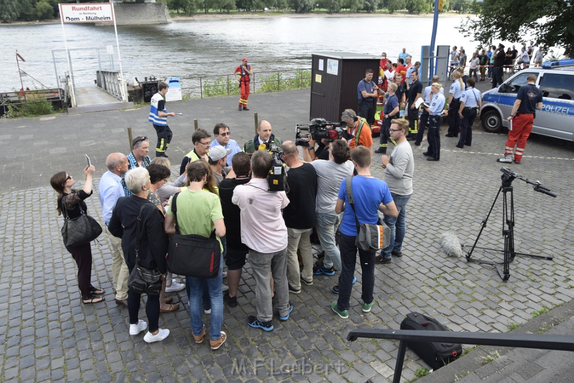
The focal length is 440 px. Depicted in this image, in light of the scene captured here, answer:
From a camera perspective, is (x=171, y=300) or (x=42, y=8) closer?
(x=171, y=300)

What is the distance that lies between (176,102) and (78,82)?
14.8m

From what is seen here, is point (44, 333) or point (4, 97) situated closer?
point (44, 333)

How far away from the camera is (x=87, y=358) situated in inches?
159

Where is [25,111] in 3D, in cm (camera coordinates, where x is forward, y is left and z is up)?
(1423, 851, 259)

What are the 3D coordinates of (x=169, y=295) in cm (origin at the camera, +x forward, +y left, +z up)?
(502, 135, -119)

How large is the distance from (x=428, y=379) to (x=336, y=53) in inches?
390

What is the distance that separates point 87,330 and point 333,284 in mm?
2704

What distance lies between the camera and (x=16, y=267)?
5.61 meters

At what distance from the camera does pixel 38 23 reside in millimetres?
69562

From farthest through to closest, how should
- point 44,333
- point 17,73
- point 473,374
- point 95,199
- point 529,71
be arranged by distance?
point 17,73, point 529,71, point 95,199, point 44,333, point 473,374

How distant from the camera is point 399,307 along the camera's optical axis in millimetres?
4773

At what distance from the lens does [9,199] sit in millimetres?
7875

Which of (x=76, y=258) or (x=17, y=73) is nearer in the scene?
(x=76, y=258)

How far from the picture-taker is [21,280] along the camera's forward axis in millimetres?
5305

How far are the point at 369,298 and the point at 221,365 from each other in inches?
65.5

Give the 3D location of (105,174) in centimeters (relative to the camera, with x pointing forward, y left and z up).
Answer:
(445, 185, 17)

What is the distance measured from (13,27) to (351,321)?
261 ft

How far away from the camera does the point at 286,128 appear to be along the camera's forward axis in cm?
1276

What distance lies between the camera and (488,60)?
2409cm

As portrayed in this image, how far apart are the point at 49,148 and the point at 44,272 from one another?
641cm

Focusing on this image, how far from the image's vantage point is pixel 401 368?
8.92 ft

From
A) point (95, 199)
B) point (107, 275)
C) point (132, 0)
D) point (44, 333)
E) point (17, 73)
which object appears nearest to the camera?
point (44, 333)
